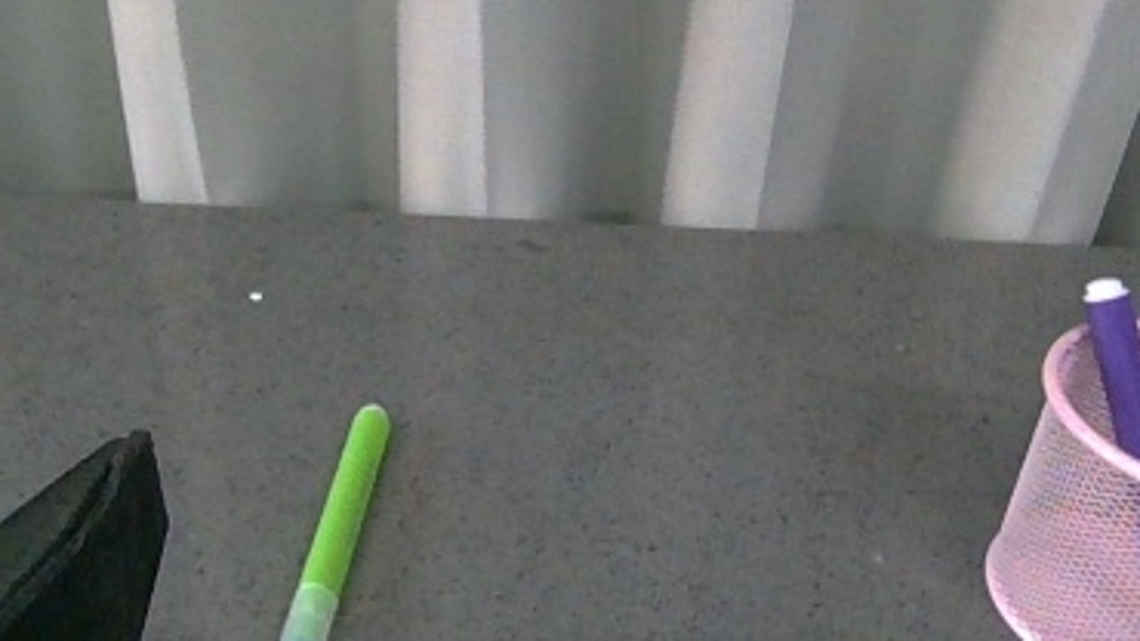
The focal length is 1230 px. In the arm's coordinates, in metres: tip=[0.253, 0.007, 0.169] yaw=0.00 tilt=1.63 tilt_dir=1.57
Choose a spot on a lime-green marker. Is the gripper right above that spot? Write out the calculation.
Lime-green marker: pixel (337, 540)
Going straight down, the gripper lands: below the image
Gap right in the image ≈ -0.074 m
Gap up in the image ≈ 0.265 m
Image right, in the arm's axes = (cos(yaw), sin(yaw)) = (cos(0.00), sin(0.00)) = (1.000, 0.000)
Image up, in the arm's axes = (-sin(yaw), cos(yaw)) = (0.000, 1.000)
Move = gap right * image right + gap up * image up = -0.074 * (1.000, 0.000) + 0.265 * (0.000, 1.000) = (-0.074, 0.265) m
Target = tip + move = (0.253, 0.007) + (-0.074, 0.265) = (0.179, 0.272) m
Length of the move = sqrt((-0.074)^2 + 0.265^2) = 0.275 m
Lined up (within 0.02 m)? 0.275 >= 0.02, so no
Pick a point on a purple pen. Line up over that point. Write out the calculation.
Purple pen: pixel (1123, 368)
Going straight down, the gripper lands: below the image
Gap right in the image ≈ 0.196 m
Gap up in the image ≈ 0.271 m
Image right, in the arm's axes = (cos(yaw), sin(yaw)) = (cos(0.00), sin(0.00)) = (1.000, 0.000)
Image up, in the arm's axes = (-sin(yaw), cos(yaw)) = (0.000, 1.000)
Move = gap right * image right + gap up * image up = 0.196 * (1.000, 0.000) + 0.271 * (0.000, 1.000) = (0.196, 0.271) m
Target = tip + move = (0.253, 0.007) + (0.196, 0.271) = (0.449, 0.278) m
Length of the move = sqrt(0.196^2 + 0.271^2) = 0.334 m
Lined up before moving (within 0.02 m)? 0.334 >= 0.02, so no
